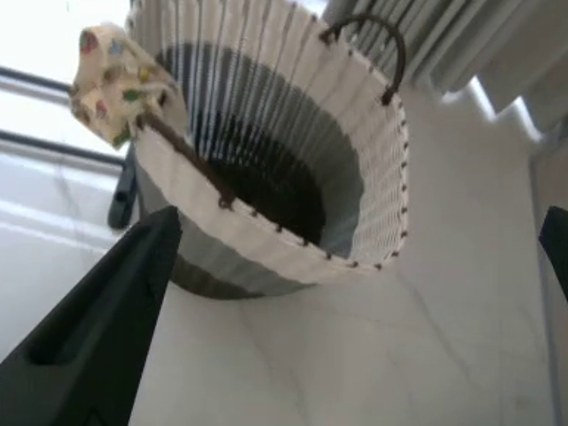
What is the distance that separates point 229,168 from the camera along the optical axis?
987 millimetres

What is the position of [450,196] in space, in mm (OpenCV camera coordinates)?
(458, -44, 1269)

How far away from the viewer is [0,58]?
39.24 inches

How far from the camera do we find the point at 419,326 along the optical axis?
1.117 m

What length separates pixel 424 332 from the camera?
1116 millimetres

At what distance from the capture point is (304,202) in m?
0.966

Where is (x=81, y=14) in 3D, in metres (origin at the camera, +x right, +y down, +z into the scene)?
(-0.440, -0.436, 1.092)

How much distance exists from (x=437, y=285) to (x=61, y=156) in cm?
89.5

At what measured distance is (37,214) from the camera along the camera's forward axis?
916 millimetres

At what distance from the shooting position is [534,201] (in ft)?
4.474

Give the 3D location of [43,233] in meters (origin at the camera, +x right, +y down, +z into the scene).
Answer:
(-0.441, 0.039, 0.910)

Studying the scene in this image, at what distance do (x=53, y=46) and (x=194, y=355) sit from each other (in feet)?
2.320

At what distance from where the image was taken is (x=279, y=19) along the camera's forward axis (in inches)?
28.55

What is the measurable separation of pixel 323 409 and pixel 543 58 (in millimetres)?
1047

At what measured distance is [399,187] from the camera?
0.698 meters

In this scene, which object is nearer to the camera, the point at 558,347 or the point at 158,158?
the point at 158,158

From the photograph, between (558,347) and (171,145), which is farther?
(558,347)

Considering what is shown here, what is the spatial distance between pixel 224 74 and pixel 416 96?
0.733m

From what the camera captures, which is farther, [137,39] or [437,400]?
[437,400]

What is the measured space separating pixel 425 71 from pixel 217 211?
88.1cm

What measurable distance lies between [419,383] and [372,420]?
5.90 inches
